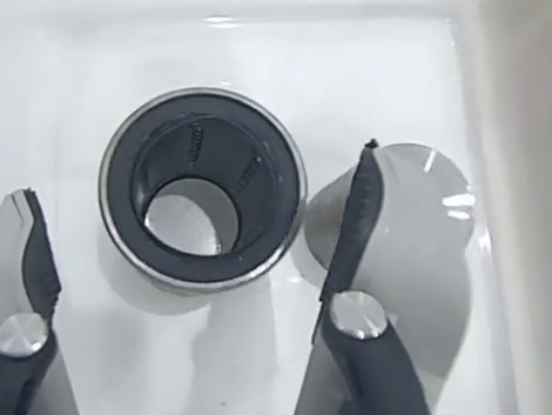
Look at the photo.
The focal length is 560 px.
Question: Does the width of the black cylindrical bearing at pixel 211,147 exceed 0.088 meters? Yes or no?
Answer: No.

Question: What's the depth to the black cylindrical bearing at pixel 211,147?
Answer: 160 millimeters from the camera.

